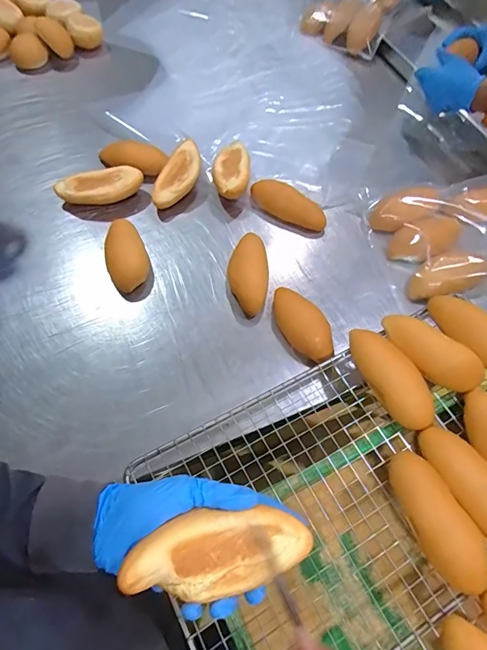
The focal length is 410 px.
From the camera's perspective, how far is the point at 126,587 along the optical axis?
0.278 metres

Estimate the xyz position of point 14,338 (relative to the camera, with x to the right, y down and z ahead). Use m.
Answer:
(-0.341, 0.020, 0.605)

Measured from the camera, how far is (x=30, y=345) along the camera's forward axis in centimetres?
60.2

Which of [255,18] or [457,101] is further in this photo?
[255,18]

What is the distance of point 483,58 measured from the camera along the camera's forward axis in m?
0.864

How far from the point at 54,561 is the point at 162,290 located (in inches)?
16.37

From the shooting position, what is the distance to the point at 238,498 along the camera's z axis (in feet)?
1.063

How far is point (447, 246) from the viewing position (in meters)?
0.697

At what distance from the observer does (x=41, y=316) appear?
0.632 meters

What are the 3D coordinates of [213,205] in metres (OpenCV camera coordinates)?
(-0.056, -0.222, 0.756)

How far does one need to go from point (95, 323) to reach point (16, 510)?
0.349m

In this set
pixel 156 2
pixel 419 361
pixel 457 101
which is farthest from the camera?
pixel 156 2

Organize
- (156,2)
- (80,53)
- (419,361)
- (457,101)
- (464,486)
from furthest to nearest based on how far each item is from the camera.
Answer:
(156,2), (80,53), (457,101), (419,361), (464,486)

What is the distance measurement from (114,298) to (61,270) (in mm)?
115

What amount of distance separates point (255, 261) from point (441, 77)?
553mm

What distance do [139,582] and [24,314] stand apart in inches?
18.95

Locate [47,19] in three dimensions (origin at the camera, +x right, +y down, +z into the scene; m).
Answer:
(-0.433, -0.676, 0.900)

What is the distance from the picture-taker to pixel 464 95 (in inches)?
32.08

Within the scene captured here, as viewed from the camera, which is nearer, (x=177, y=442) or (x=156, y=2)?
(x=177, y=442)

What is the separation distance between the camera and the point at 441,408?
0.529 m

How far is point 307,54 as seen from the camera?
97.5 cm

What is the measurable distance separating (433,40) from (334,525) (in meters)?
1.030

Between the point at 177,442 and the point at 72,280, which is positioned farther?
the point at 72,280
